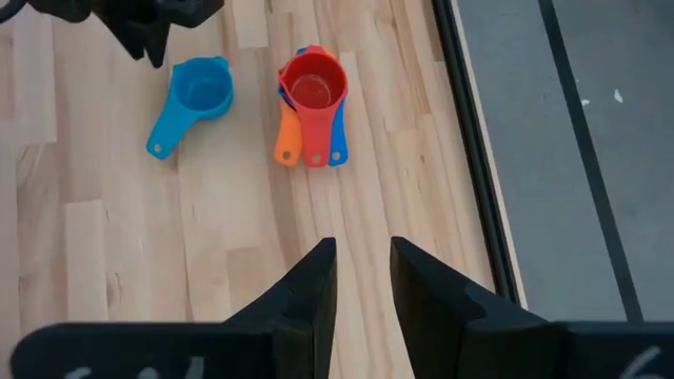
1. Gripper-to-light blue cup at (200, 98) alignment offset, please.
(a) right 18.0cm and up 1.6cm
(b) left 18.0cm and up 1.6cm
b
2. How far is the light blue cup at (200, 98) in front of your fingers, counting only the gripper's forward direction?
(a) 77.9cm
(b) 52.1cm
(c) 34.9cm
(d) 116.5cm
c
